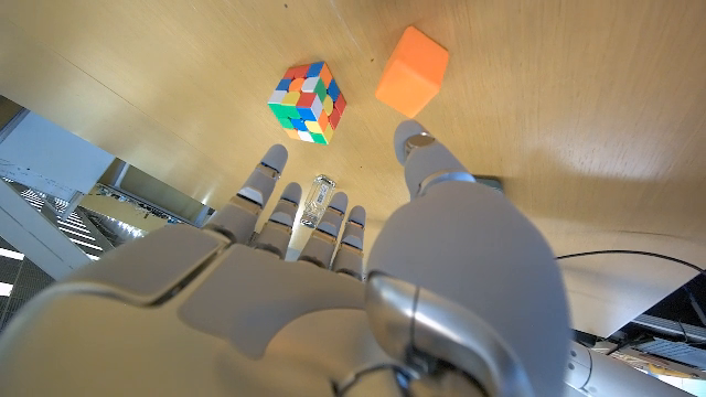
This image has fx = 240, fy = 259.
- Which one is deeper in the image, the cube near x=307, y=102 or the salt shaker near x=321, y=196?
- The salt shaker
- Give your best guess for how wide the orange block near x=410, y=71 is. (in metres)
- Approx. 0.046 m
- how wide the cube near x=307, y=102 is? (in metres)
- Approx. 0.077 m
